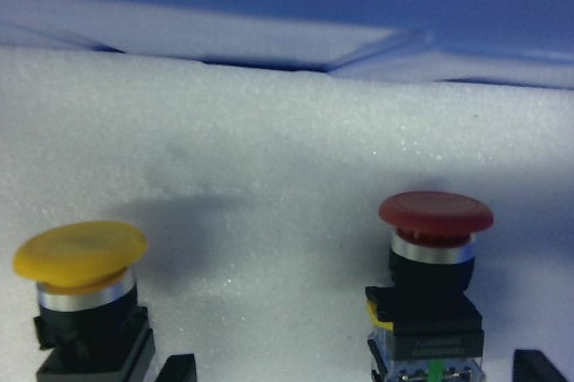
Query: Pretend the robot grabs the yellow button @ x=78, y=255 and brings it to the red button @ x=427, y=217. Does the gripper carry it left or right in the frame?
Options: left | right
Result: right
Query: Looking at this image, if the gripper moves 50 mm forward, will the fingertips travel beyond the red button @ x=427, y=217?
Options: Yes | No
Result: Yes
